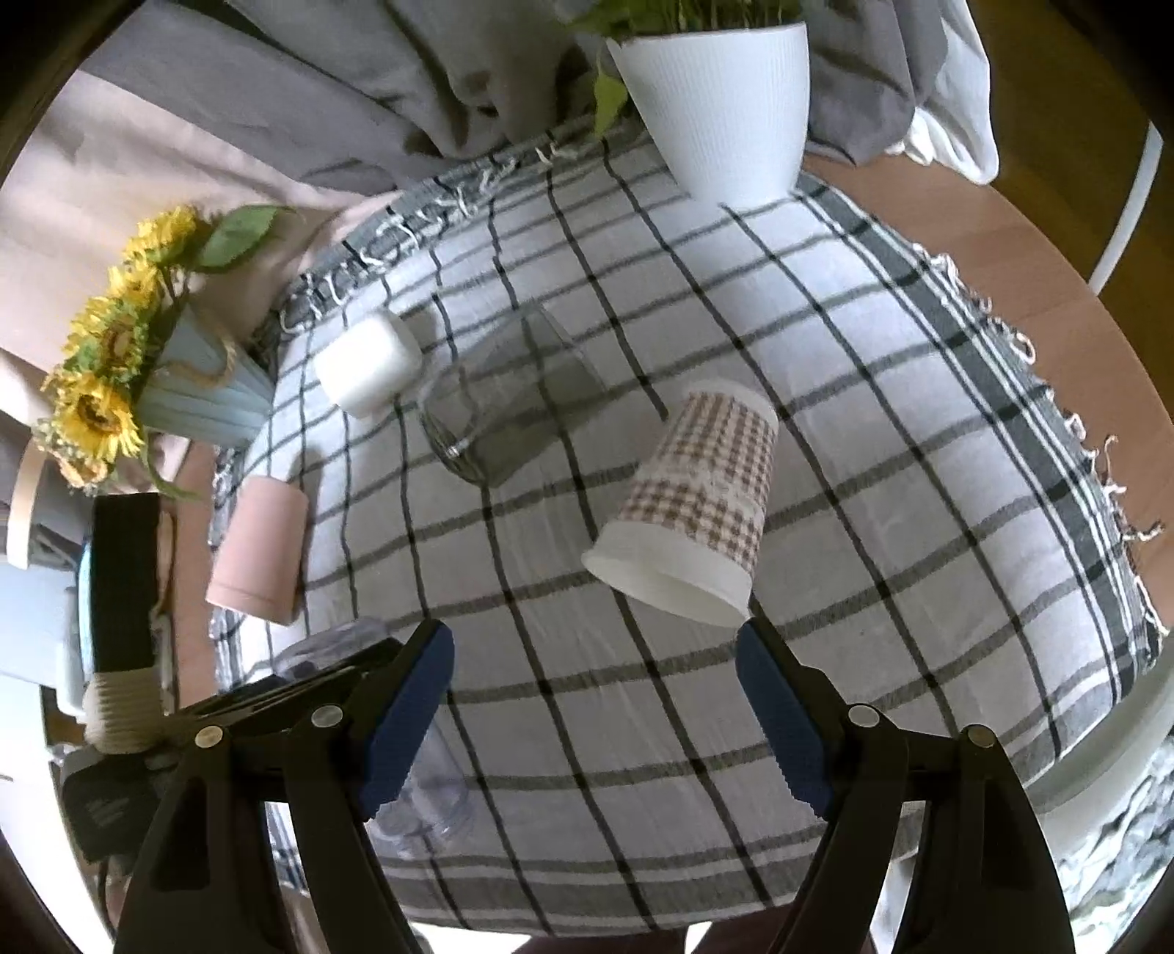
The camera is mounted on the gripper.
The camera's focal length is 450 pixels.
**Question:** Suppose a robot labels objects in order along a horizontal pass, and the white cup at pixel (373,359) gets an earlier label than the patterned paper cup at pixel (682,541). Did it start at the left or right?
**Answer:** left

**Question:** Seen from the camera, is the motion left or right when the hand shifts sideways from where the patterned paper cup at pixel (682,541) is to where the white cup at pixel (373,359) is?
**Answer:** left

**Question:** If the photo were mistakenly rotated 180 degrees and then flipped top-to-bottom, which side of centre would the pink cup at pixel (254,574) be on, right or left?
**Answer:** right

